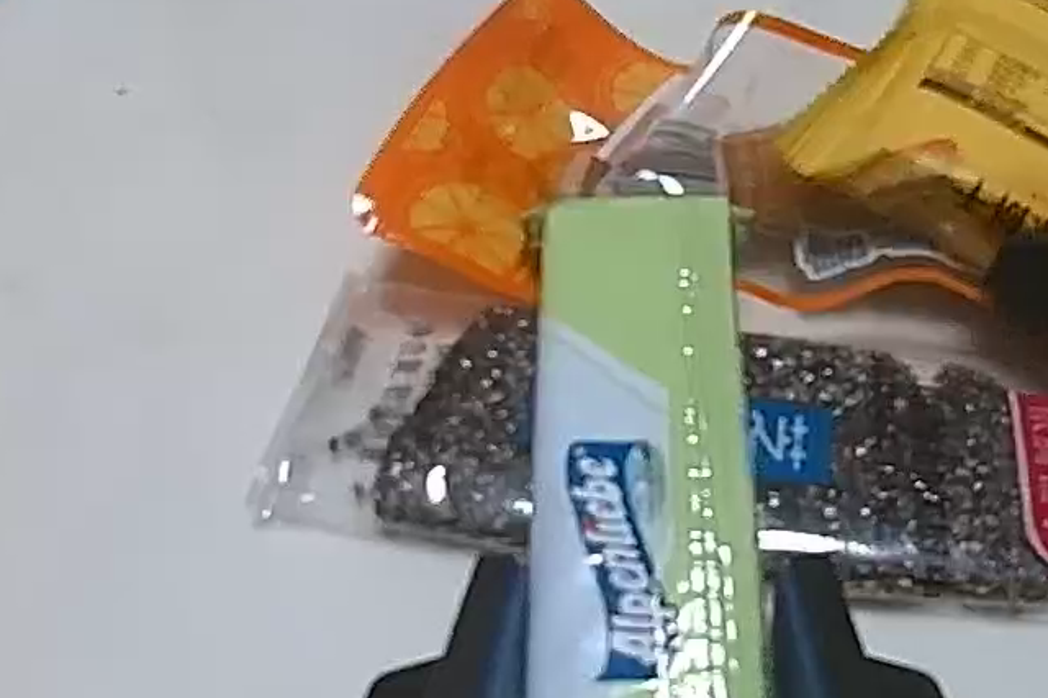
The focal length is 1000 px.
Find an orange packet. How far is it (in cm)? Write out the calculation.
Pixel: (542, 77)
Edges: (429, 81), (575, 174)
Span in the image = √((575 - 429)² + (174 - 81)²) = 173 px
Actual span ≈ 3.2 cm
Depth = focal length · actual span / span in the image = 1000 · 3.2 / 173 = 18.5 cm
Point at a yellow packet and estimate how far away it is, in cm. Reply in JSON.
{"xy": [1006, 107], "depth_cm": 16.6}
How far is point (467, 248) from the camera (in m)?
0.160
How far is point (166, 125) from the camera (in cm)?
20.6
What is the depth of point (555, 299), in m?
0.141
